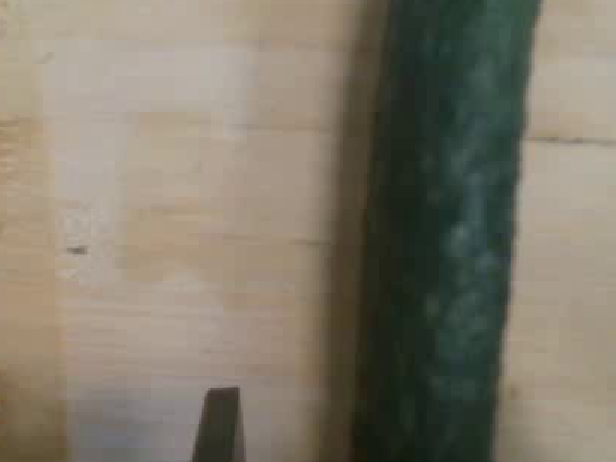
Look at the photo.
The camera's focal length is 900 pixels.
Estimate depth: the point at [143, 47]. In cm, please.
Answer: 25.6 cm
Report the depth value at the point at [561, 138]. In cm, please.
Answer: 25.2 cm
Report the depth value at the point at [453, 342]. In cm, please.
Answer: 20.2 cm
